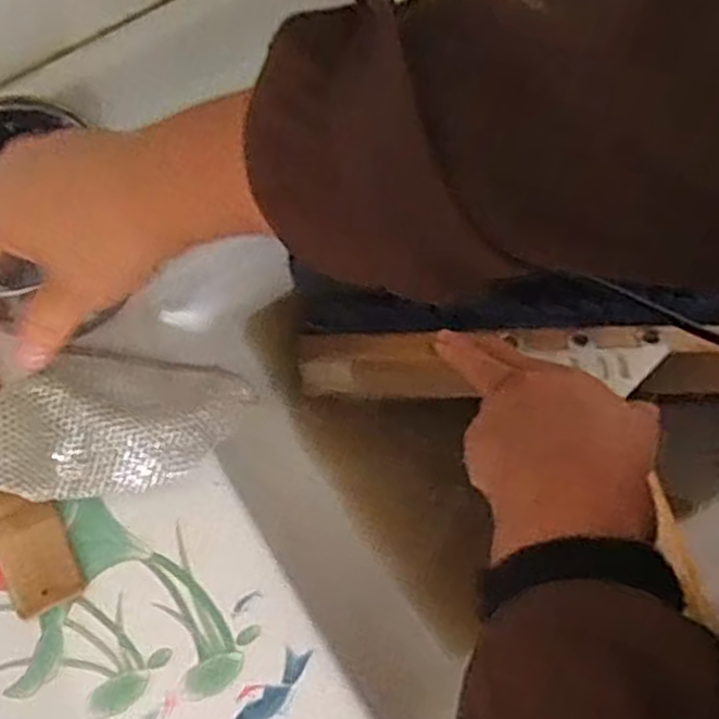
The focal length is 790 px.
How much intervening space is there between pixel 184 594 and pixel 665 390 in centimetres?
32.0

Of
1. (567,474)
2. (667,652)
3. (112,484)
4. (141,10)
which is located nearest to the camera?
(667,652)

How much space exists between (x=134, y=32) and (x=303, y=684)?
35.5cm

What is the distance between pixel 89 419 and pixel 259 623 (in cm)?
12.9

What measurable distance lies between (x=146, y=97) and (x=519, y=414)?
273mm

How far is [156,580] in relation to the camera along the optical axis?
386 mm

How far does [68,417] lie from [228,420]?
0.08 meters

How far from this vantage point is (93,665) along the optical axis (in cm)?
37.2

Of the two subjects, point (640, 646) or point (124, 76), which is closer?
point (640, 646)

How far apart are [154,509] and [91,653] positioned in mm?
74

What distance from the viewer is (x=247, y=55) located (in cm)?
46.2

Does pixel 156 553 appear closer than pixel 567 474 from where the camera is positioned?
No

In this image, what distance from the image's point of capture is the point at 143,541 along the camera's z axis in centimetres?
39.1

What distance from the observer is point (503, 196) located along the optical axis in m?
0.25

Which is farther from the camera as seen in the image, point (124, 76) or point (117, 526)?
point (124, 76)

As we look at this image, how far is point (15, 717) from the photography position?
1.172 ft

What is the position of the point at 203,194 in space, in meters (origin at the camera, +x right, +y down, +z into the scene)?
(-0.058, -0.061, 0.295)

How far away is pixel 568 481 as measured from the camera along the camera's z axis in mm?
335

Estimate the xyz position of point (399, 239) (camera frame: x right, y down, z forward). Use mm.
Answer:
(13, -40, 270)

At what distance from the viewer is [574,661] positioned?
0.27 m

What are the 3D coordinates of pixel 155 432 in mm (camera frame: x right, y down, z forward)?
(-100, 36, 382)

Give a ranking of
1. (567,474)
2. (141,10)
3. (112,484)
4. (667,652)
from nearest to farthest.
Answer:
(667,652) < (567,474) < (112,484) < (141,10)

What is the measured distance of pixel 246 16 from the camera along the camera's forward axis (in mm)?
450
